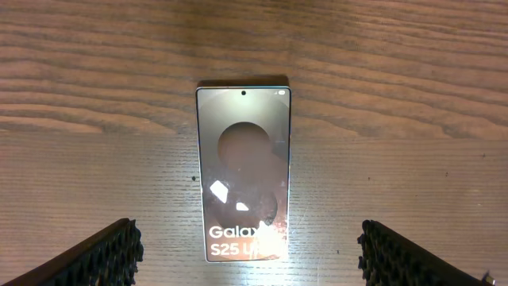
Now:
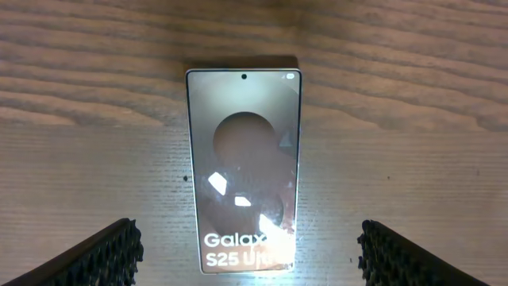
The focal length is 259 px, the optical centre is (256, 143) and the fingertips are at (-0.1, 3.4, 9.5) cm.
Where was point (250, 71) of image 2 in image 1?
[248, 89]
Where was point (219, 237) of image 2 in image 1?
[222, 229]
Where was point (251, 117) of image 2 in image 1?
[249, 126]
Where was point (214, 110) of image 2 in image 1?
[219, 121]
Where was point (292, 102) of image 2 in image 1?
[284, 113]
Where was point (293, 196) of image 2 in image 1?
[285, 194]
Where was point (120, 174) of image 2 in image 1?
[138, 174]
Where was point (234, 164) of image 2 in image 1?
[235, 166]
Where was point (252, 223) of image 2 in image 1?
[250, 217]
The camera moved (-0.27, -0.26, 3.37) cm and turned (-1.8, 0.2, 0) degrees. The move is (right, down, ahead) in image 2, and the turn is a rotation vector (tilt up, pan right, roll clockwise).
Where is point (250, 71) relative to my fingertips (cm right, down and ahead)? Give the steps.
Match in image 1: (248, 89)
Lens distortion: small
Without the rotation = (248, 89) rotated by (1.8, -0.2, 0) degrees = (247, 80)
Parallax in y = 80 - 71 = 9 px, too small to triangulate
Estimated depth ≈ 16.7 cm
Right of the camera = (x - centre x) · depth / focal length = (250 - 256) · 16.7 / 259 = -0.4 cm
Down from the camera = (y - centre y) · depth / focal length = (71 - 143) · 16.7 / 259 = -4.6 cm
Offset = (right, down, depth) - fingertips = (-0.4, -4.6, 16.7) - (-0.1, 3.4, 9.5) = (-0.3, -8.0, 7.2) cm
Would the fingertips close on that exact spot? no
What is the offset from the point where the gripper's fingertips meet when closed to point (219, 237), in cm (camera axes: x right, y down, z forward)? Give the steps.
Match in image 1: (222, 229)
Lens distortion: small
Without the rotation = (222, 229) rotated by (1.8, -0.2, 0) degrees = (221, 220)
Parallax in y = 220 - 237 = -17 px
Pixels from centre = 220 - 143 = 77 px
Depth = (focal length · move down - pixels from centre · move ahead) / parallax = (259 · (-0.26) - 77 · 3.37) / (-17) = (-67.34 - 259.49) / (-17) = -326.83 / (-17) = 19.2 cm
Right of the camera = (x - centre x) · depth / focal length = (219 - 256) · 19.2 / 259 = -2.7 cm
Down from the camera = (y - centre y) · depth / focal length = (237 - 143) · 19.2 / 259 = 7.0 cm
Offset = (right, down, depth) - fingertips = (-2.7, 7.0, 19.2) - (-0.1, 3.4, 9.5) = (-2.6, 3.6, 9.7) cm
Would the fingertips close on that exact spot? no
